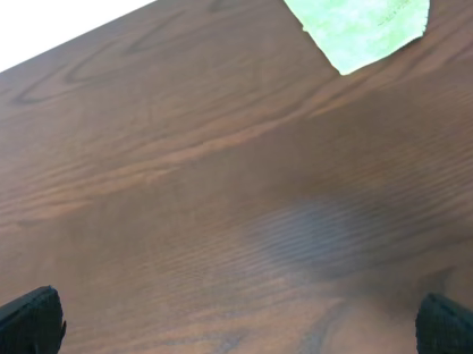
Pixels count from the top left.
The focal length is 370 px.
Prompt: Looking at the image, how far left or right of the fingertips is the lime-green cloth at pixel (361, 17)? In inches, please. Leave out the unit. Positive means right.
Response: 5.4

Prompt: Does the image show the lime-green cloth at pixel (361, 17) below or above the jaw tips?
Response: above

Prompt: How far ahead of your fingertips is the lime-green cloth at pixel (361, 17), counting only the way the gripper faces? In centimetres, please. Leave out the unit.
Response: 38.1

